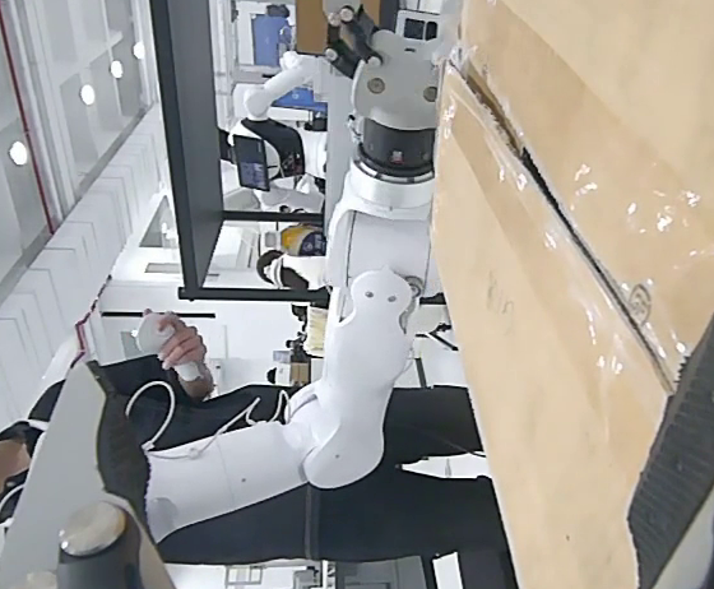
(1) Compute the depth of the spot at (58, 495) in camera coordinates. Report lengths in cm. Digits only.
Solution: 9.5
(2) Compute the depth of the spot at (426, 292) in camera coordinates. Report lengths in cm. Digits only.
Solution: 53.1
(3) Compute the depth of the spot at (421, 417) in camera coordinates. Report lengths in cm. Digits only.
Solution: 106.3
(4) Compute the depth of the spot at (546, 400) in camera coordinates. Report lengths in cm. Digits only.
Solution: 19.9
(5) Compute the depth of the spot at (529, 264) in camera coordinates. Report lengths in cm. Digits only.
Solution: 21.5
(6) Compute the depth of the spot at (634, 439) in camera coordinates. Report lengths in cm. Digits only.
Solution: 14.3
